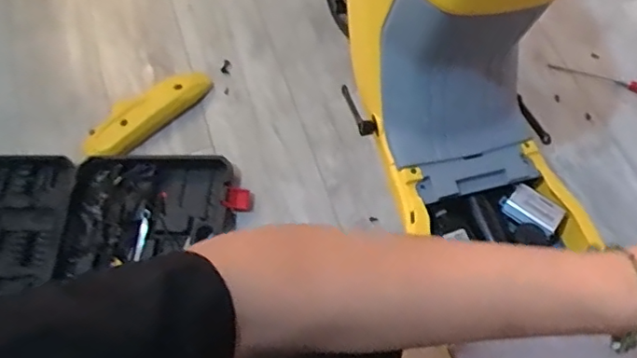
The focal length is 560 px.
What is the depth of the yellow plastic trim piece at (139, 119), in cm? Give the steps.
Opposite edges: (85, 155), (200, 72)
Real size ≈ 29.0 cm
Size in the image = sqrt((200 - 85)^2 + (155 - 72)^2) = 142 px
Depth = focal length * real size / size in the image = 560 * 29.0 / 142 = 114.4 cm
